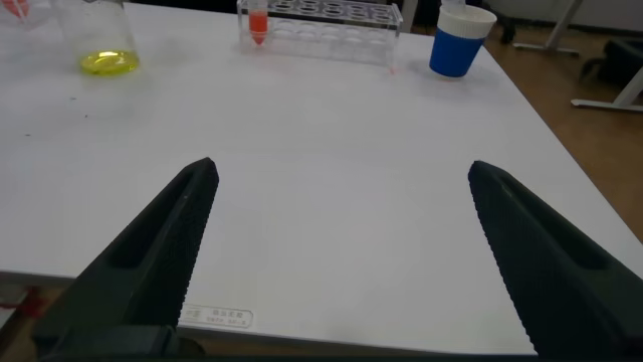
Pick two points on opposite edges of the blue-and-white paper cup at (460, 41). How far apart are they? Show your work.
Real span: about 6.2 cm
Edge pixels: (435, 36), (480, 45)
Span in the image = sqrt((480 - 435)^2 + (45 - 36)^2) = 46 px
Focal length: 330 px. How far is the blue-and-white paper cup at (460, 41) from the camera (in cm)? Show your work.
Distance = focal length * real span / span in the image = 330 * 6.2 / 46 = 44.5 cm
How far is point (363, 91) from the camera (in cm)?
45.3
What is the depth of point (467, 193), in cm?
32.0
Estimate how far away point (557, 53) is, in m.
2.638
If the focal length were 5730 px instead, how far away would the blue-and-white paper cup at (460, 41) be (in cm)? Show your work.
Distance = focal length * real span / span in the image = 5730 * 6.2 / 46 = 772.3 cm
